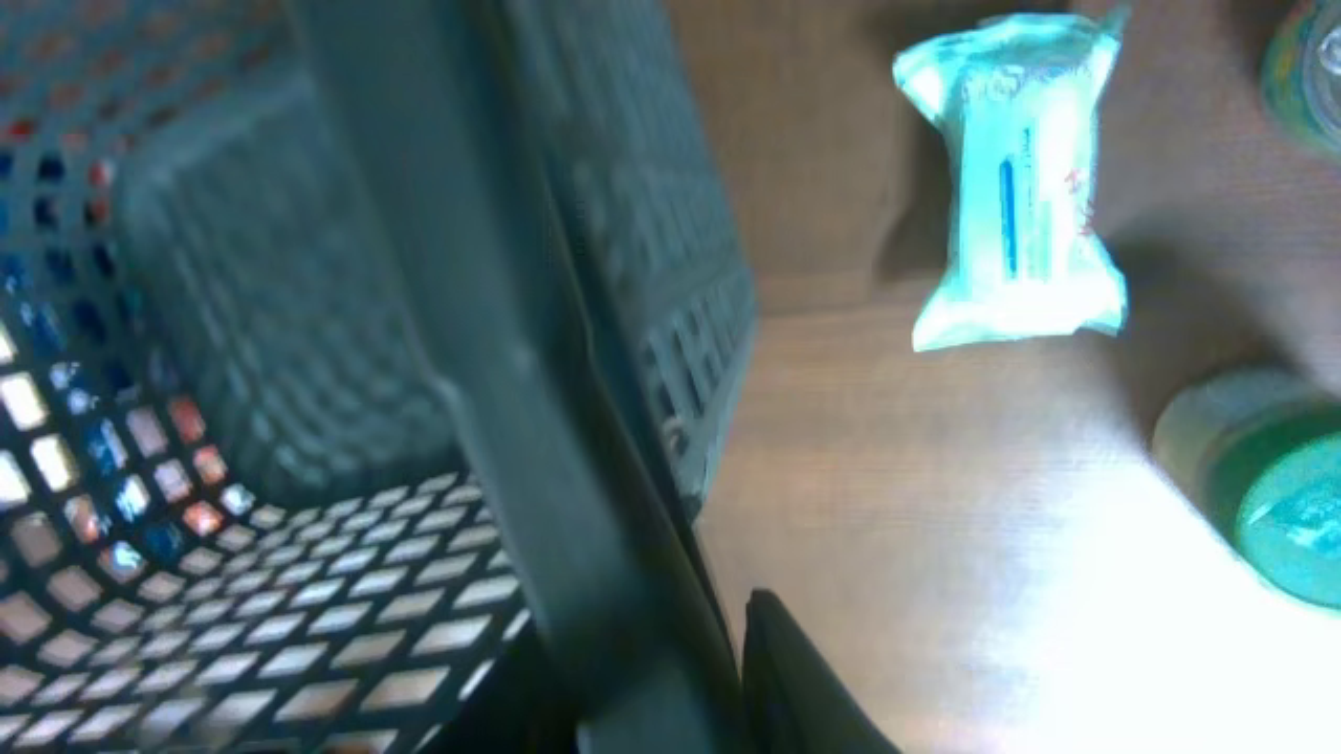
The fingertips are 26 centimetres off the table.
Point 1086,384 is 0 centimetres above the table.
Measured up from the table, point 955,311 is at 4 centimetres.
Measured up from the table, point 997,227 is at 4 centimetres.
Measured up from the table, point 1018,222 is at 4 centimetres.
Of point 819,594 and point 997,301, point 819,594 is lower.
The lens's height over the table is 34 centimetres.
